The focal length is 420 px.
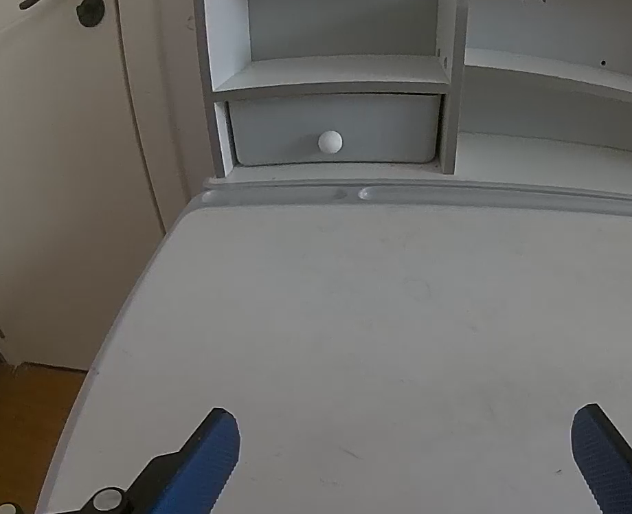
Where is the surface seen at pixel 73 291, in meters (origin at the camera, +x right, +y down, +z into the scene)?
(-0.596, 0.067, 0.903)

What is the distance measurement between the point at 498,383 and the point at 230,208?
0.304 meters

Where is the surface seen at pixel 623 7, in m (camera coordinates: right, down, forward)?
(0.391, -0.363, 0.388)

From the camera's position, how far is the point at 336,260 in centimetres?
33.9

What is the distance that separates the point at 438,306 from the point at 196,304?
0.594ft

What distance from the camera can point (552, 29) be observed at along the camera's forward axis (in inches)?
17.23

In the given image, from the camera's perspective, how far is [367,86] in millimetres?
402

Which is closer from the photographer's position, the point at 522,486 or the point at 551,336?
the point at 522,486

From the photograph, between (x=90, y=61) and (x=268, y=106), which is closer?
(x=268, y=106)

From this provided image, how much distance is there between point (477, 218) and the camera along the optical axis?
1.221ft

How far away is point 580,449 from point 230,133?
0.466 m

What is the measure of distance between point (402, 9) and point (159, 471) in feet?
1.785

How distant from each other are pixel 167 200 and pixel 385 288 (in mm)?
537

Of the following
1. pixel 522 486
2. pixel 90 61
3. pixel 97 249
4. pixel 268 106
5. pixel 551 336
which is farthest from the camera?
pixel 97 249

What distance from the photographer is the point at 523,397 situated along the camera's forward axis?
0.217m

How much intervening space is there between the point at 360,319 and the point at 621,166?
0.454m

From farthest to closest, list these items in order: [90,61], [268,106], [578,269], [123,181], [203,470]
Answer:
1. [123,181]
2. [90,61]
3. [268,106]
4. [578,269]
5. [203,470]

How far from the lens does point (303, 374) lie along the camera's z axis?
0.253 m

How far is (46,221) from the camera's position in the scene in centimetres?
78.9

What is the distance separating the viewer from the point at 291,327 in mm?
285

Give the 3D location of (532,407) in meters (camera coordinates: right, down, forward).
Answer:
(0.124, 0.088, 0.210)

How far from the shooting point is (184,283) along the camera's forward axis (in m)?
0.335

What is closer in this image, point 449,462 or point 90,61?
point 449,462
